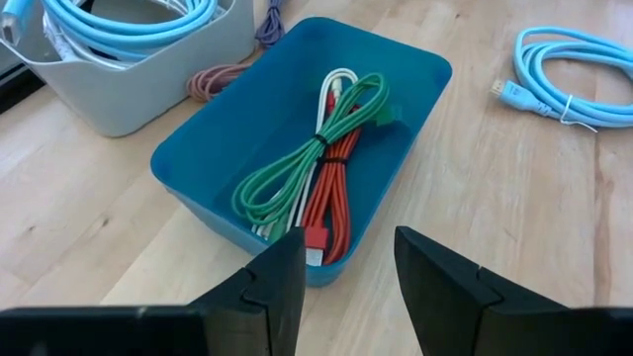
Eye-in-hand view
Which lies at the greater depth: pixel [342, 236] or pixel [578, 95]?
Pixel [578, 95]
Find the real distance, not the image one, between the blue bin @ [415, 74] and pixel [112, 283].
10.4 inches
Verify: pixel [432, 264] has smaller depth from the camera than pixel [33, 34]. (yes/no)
Yes
